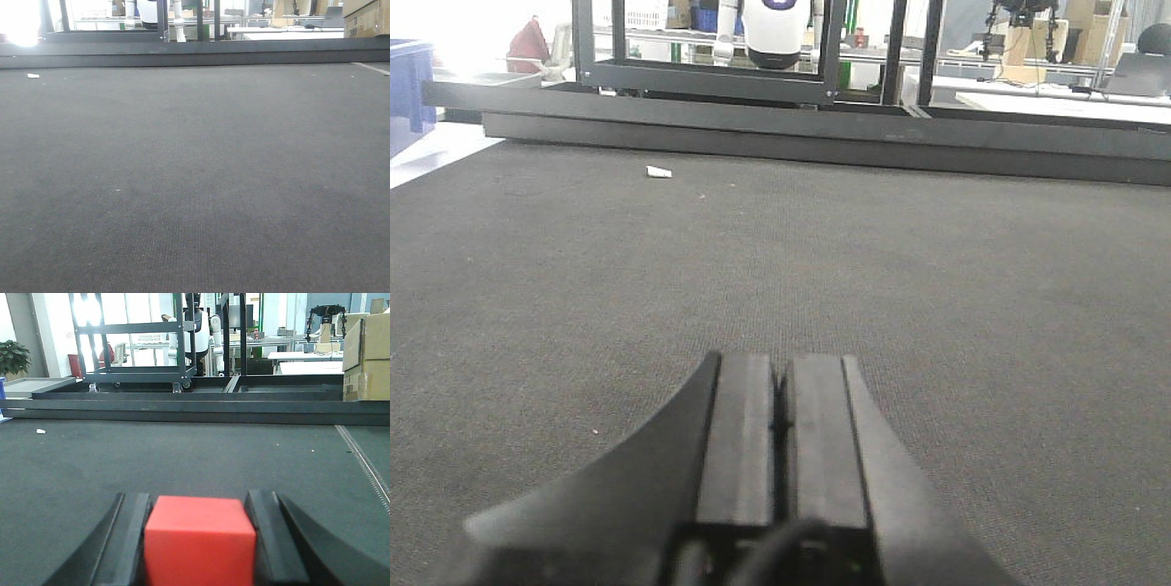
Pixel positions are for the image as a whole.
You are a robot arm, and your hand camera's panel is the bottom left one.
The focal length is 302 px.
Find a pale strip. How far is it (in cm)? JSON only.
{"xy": [365, 470], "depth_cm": 69.2}
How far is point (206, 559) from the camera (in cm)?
8.6
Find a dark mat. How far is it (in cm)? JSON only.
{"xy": [183, 458], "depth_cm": 80.3}
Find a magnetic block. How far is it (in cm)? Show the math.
Pixel: (200, 549)
Edge pixels: (144, 540), (255, 540)
Size in the image = 255 - 144 = 111 px
Real size ~ 3.1 cm
Depth = focal length * real size / size in the image = 302 * 3.1 / 111 = 8.4 cm
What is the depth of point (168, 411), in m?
1.08
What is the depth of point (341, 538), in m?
0.49
